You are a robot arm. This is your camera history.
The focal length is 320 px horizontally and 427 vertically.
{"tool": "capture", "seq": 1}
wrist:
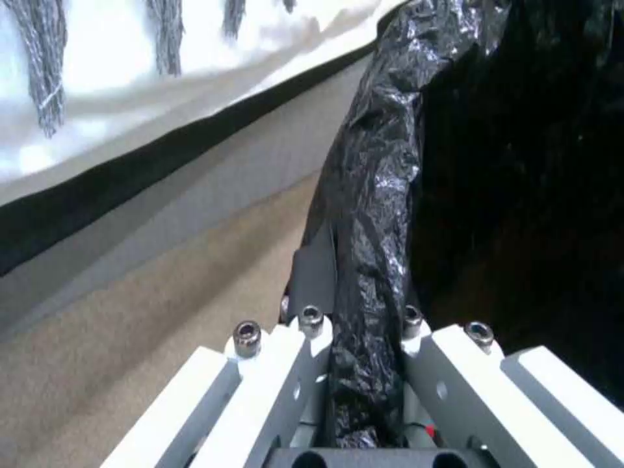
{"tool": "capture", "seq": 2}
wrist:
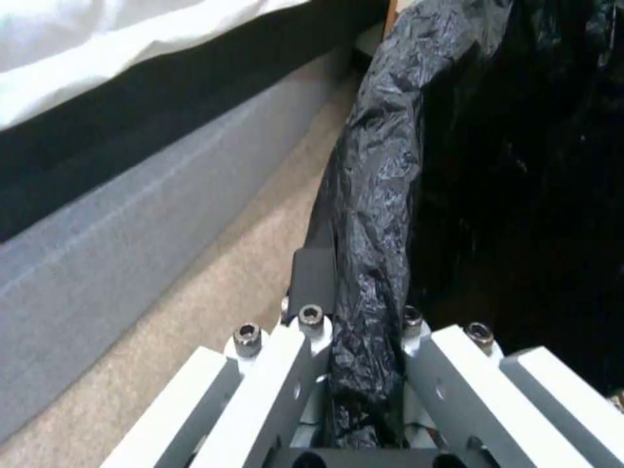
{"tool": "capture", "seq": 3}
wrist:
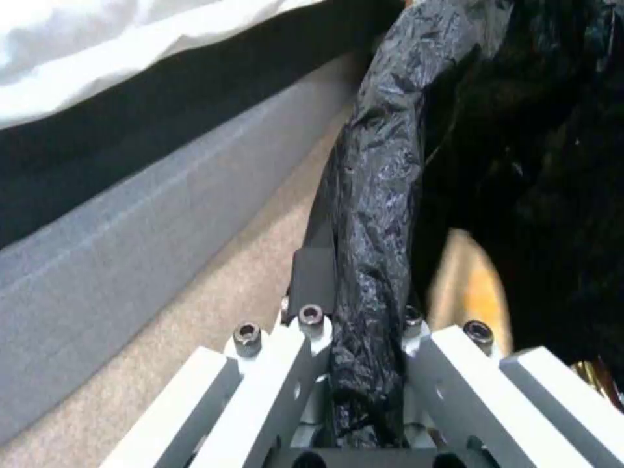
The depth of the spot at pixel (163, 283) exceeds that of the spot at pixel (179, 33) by 17.2 cm.
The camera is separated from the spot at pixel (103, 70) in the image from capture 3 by 29.5 cm.
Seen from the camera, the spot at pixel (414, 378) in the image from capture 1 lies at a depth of 9.0 cm.
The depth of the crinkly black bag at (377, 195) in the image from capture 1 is 10.4 cm.
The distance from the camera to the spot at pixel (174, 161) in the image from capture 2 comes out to 45.5 cm.
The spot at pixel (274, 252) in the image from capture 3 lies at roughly 62.2 cm from the camera.
